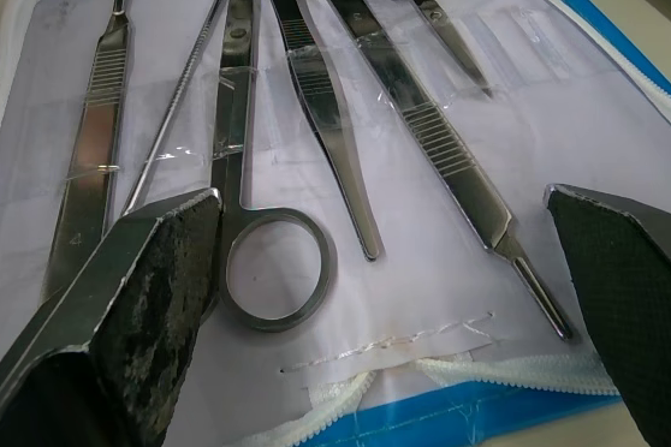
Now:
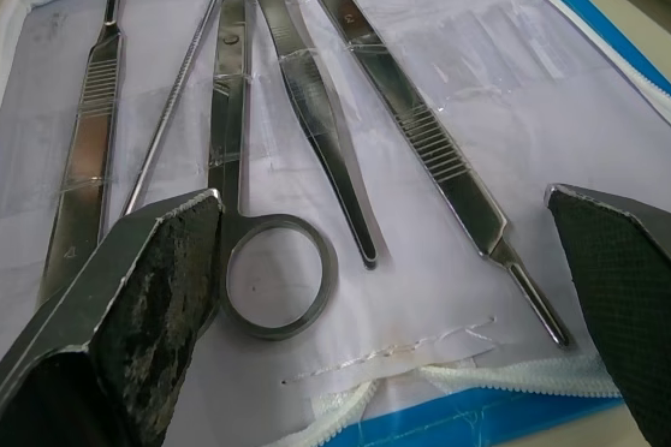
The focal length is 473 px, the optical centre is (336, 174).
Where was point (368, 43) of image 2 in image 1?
[376, 41]
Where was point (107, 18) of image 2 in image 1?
[116, 8]
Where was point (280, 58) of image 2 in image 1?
[288, 51]
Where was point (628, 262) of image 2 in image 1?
on the gripper
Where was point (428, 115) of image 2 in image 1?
[434, 112]
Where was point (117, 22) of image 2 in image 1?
[125, 12]
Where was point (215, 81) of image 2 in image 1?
[221, 74]
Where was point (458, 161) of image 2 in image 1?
[463, 157]
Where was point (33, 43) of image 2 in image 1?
[42, 31]
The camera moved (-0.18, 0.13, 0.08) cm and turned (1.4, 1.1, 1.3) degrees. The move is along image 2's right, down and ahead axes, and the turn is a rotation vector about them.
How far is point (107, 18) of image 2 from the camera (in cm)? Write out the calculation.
In image 1: (116, 8)
Lens distortion: small
Without the rotation = (116, 8) rotated by (-1.4, -1.1, -1.3) degrees = (103, 25)
Disparity in y = 25 - 18 = 7 px, too small to triangulate
Depth by eye: about 15.3 cm
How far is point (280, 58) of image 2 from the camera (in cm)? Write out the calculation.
In image 1: (288, 51)
Lens distortion: small
Without the rotation = (288, 51) rotated by (-1.4, -1.1, -1.3) degrees = (276, 64)
Disparity in y = 64 - 58 = 6 px, too small to triangulate
Depth by eye: about 13.4 cm
